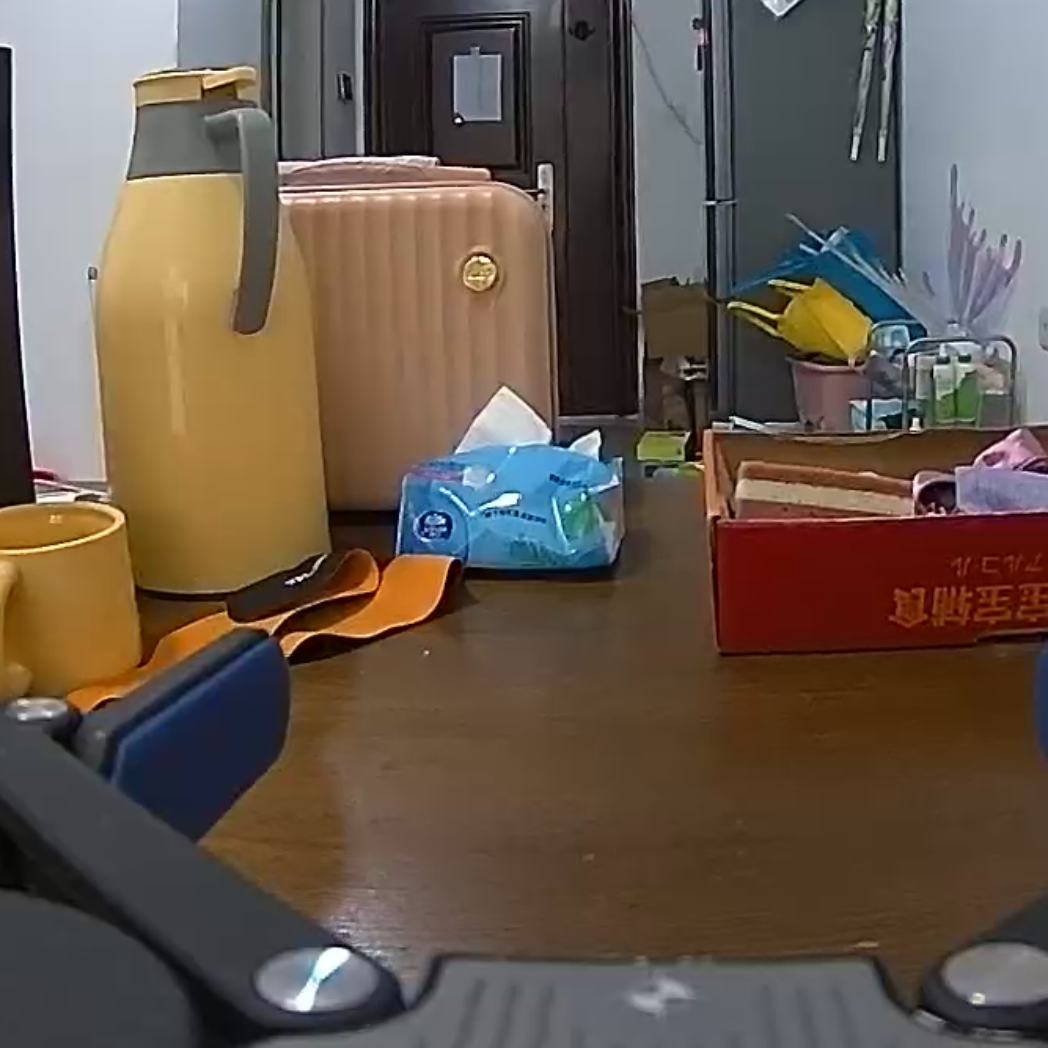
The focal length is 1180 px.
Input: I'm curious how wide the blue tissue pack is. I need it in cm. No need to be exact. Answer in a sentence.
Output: That'd be about 8 cm.
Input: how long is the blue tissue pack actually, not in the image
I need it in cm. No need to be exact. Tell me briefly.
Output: Estimated 13 cm.
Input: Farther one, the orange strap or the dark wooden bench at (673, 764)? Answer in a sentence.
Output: The orange strap is the farther one.
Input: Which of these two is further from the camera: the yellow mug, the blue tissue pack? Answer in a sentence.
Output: It would be the blue tissue pack.
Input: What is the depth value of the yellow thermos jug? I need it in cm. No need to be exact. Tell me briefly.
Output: 63 cm or so.
